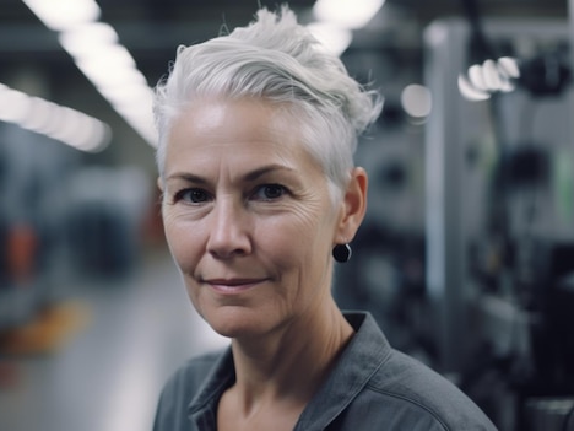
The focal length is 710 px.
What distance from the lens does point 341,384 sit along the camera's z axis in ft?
3.37

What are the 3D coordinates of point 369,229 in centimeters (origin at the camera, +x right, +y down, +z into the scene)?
(78, 13, 676)

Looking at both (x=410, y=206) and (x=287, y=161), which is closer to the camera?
(x=287, y=161)

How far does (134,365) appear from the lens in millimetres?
5903

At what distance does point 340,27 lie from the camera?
604 centimetres

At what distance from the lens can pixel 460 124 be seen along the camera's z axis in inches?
117

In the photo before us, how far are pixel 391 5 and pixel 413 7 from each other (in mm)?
955

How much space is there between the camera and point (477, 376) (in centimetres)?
233

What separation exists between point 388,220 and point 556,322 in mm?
4624

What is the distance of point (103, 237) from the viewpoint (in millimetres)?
13848

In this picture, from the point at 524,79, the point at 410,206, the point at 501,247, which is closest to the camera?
the point at 524,79

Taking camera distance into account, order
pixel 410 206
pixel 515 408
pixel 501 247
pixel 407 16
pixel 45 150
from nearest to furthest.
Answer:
pixel 515 408, pixel 501 247, pixel 410 206, pixel 407 16, pixel 45 150

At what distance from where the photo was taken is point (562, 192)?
3530mm

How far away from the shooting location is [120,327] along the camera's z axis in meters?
7.62

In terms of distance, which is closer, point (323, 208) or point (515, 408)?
point (323, 208)

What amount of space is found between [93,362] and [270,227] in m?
5.45

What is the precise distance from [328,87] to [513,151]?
2.91m

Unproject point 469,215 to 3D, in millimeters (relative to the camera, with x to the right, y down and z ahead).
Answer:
(998, 0, 3924)

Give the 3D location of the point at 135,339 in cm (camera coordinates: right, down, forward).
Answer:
(-147, 121, 691)

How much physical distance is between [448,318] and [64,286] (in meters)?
9.52

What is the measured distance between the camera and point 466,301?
3001 millimetres

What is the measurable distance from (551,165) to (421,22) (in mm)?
7072
